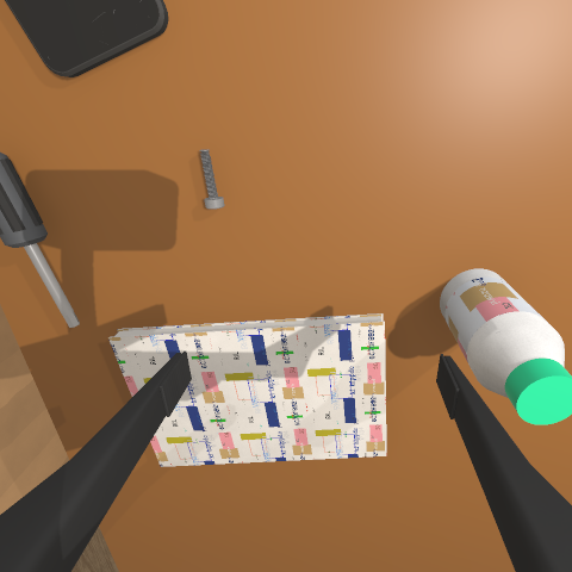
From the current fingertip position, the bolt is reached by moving 2.7 inches left, 2.5 inches up and 3.8 inches forward.
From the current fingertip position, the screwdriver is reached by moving 7.2 inches left, 1.9 inches up and 3.2 inches forward.
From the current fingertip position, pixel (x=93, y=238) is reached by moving 6.1 inches left, 1.0 inches up and 4.1 inches forward.
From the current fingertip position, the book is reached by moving 1.8 inches left, 3.6 inches down and 3.7 inches forward.
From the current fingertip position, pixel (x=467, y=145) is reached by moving 3.5 inches right, 3.3 inches up and 4.1 inches forward.
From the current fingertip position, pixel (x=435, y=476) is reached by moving 4.1 inches right, 8.3 inches down and 4.3 inches forward.
